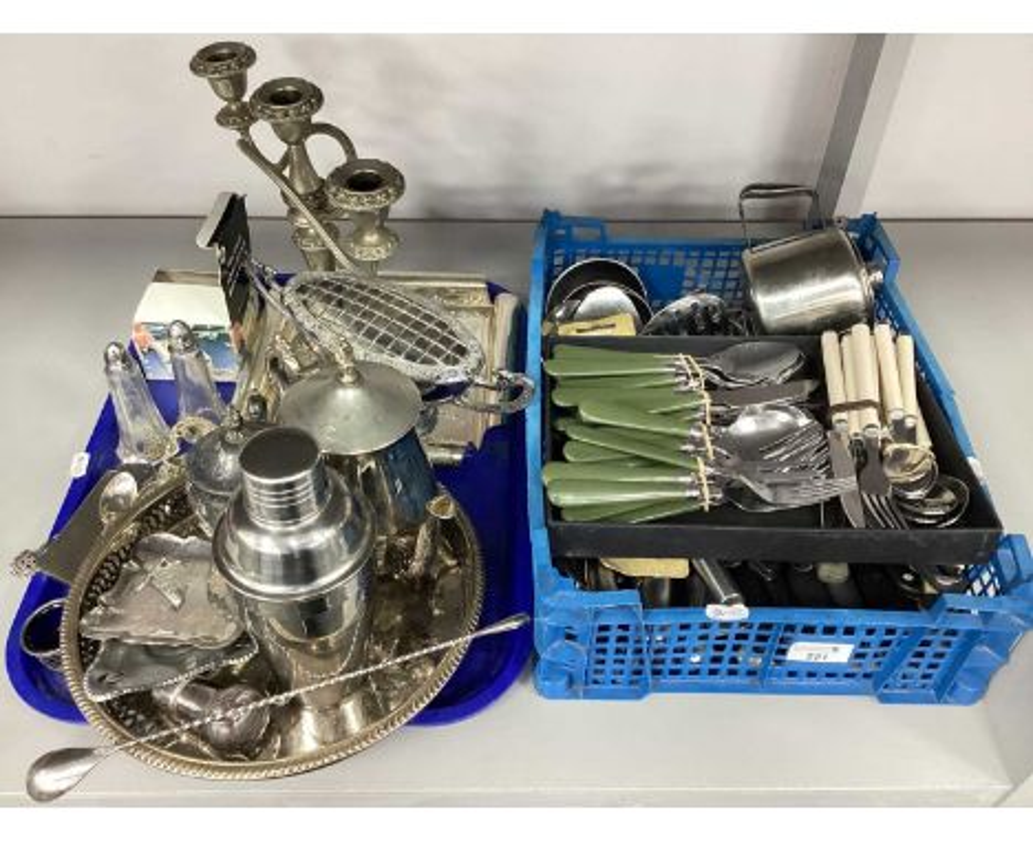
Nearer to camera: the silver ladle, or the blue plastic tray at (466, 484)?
the silver ladle
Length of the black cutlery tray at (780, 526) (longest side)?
~10.9 inches
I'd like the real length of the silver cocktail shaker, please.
~6.9 inches
